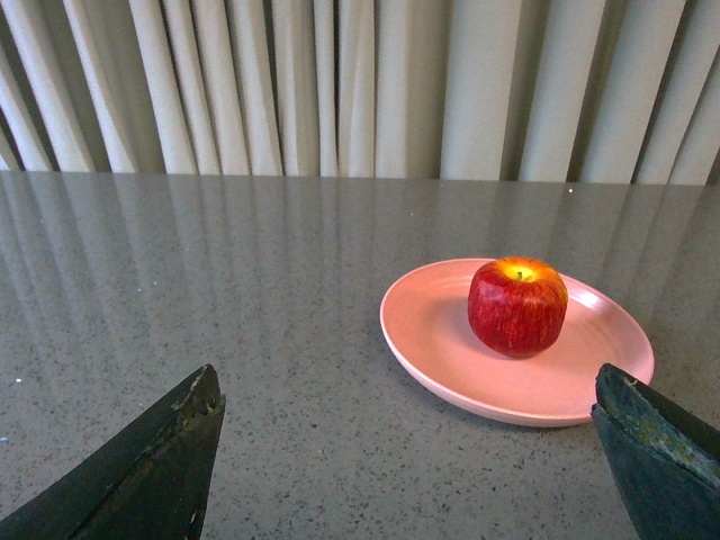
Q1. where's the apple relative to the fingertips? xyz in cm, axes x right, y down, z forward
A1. 9.9, -1.0, 20.3

